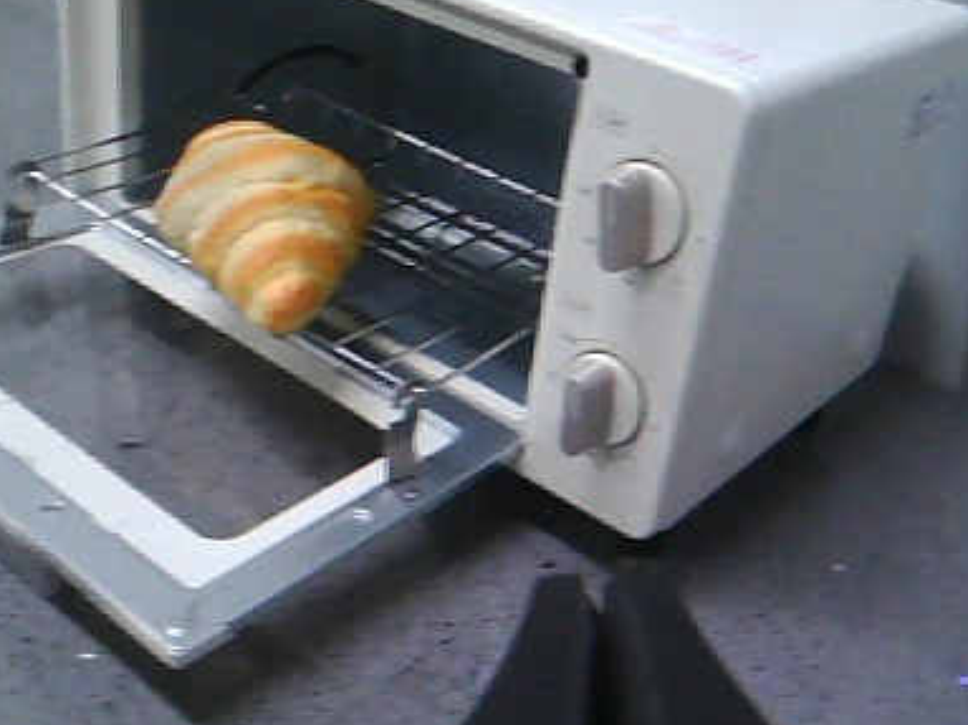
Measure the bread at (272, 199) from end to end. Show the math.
Physical size: about 6.9 cm
Endpoints: (216, 284), (310, 143)
Size in the image = sqrt((310 - 216)^2 + (284 - 143)^2) = 169 px
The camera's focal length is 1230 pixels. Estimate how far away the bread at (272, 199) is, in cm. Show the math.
Distance = focal length * physical size / size in the image = 1230 * 6.9 / 169 = 50.2 cm
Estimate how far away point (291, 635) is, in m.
0.434
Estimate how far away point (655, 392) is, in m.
0.444
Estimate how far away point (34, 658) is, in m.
0.407
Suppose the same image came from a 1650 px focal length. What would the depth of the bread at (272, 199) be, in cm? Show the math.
Distance = focal length * physical size / size in the image = 1650 * 6.9 / 169 = 67.4 cm
